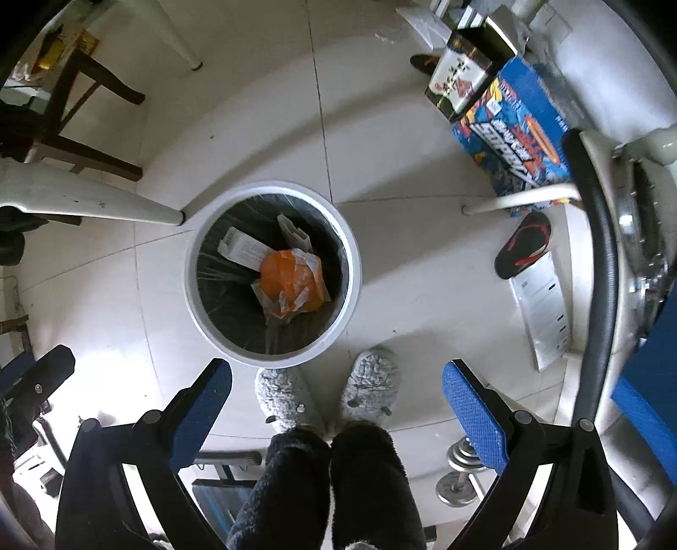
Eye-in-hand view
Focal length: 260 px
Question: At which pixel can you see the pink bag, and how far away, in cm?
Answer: Pink bag not visible.

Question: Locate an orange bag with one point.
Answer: [292, 283]

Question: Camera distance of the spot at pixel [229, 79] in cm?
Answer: 54.2

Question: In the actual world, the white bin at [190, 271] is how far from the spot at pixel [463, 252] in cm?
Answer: 57.8

